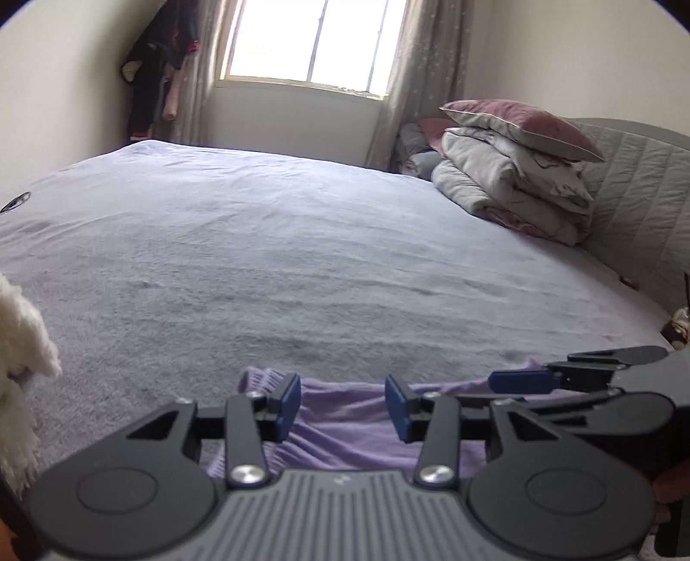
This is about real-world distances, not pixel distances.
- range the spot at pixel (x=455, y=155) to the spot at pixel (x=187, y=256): 122.0 centimetres.
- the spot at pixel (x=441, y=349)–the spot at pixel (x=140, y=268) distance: 32.3 centimetres.
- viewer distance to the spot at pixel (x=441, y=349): 28.7 centimetres.
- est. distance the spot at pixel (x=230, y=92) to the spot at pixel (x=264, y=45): 49.8 centimetres.
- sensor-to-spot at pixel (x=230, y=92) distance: 199.9 centimetres.
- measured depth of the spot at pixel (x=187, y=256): 34.5 centimetres.
